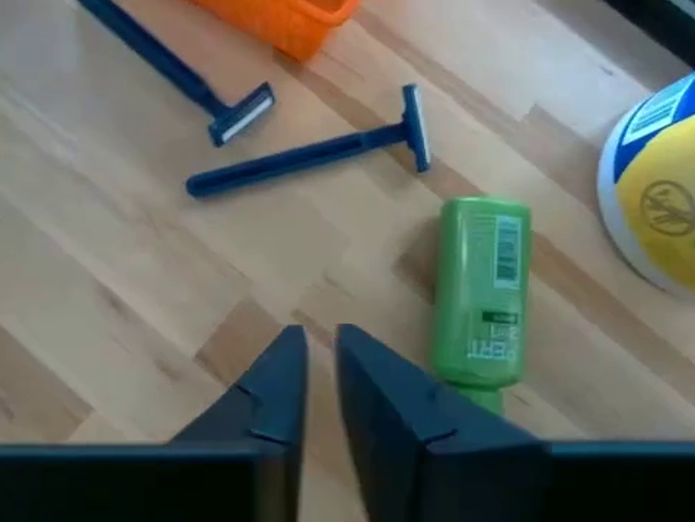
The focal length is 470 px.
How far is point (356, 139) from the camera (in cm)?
22.3
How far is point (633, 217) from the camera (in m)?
0.211
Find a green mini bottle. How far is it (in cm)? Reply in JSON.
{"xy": [481, 295], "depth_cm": 20.0}
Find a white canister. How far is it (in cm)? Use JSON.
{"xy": [681, 187], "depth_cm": 18.4}
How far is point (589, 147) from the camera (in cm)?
23.7
